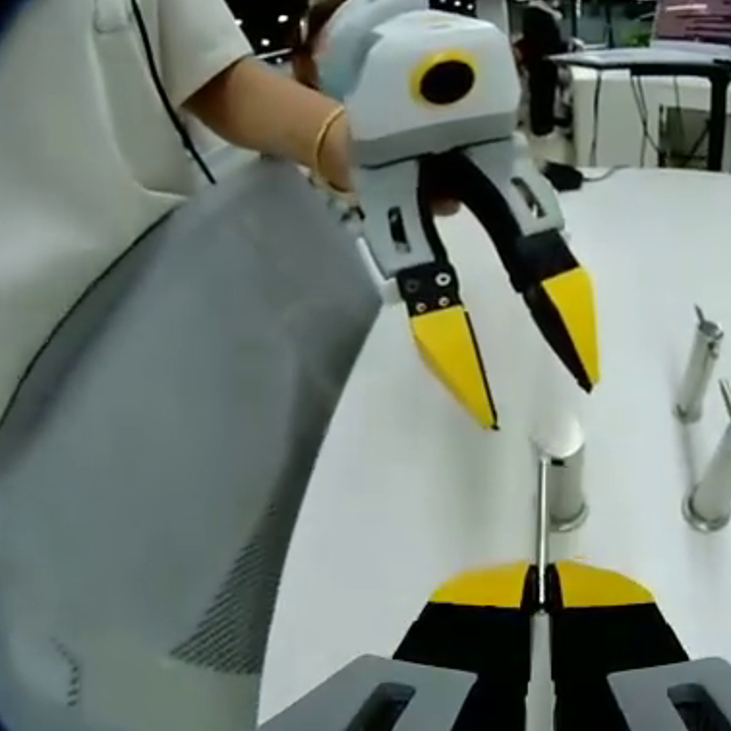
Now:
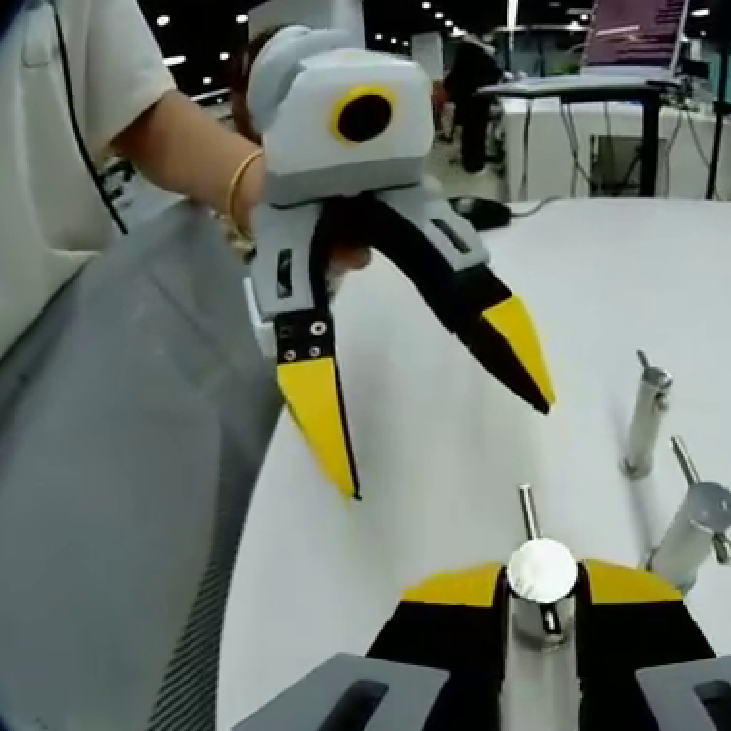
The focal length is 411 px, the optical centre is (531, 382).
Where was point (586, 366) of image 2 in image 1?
[648, 322]
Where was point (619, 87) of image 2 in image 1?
[688, 64]
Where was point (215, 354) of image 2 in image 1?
[298, 295]
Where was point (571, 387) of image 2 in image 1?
[633, 340]
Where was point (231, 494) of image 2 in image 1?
[305, 422]
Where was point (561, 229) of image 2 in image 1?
[629, 196]
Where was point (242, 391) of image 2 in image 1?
[322, 329]
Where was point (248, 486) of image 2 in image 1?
[322, 416]
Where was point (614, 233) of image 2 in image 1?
[679, 203]
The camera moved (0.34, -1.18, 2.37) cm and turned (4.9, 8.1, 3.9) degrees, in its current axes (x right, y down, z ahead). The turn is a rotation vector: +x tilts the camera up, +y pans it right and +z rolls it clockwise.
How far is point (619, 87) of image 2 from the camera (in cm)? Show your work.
In image 1: (688, 64)
Lens distortion: too large to triangulate
Depth by eye ≈ 48.2 cm
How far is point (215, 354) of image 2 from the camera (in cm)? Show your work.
In image 1: (298, 295)
Lens distortion: too large to triangulate
Depth by eye ≈ 22.7 cm
